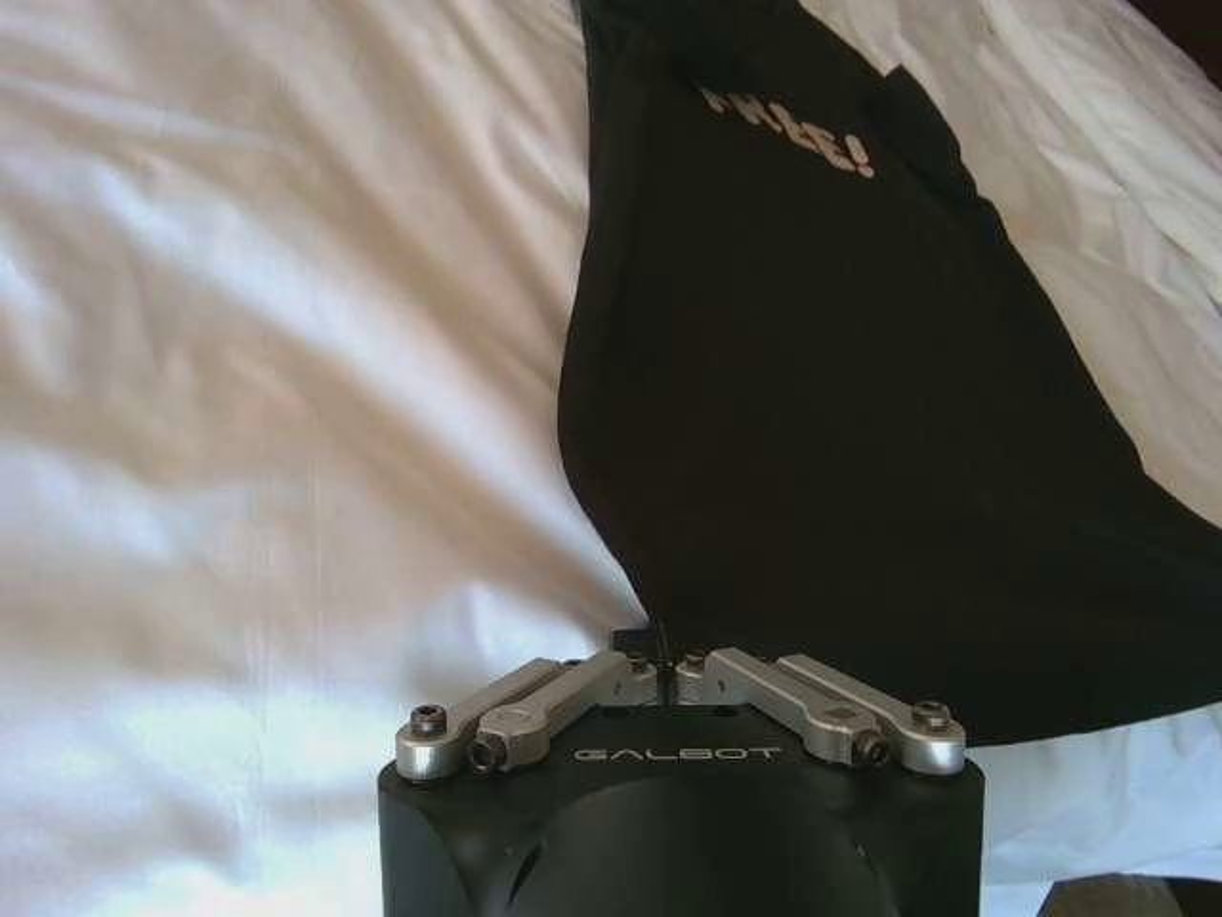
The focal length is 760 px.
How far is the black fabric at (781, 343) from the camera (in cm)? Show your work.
Real size ≈ 43.9 cm
Opposite edges: (588, 54), (1042, 735)
Size in the image = √((1042 - 588)² + (735 - 54)²) = 818 px
Depth = focal length × real size / size in the image = 760 × 43.9 / 818 = 40.8 cm
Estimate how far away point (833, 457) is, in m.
0.368
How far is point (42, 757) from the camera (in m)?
0.172
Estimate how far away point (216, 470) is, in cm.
22.1
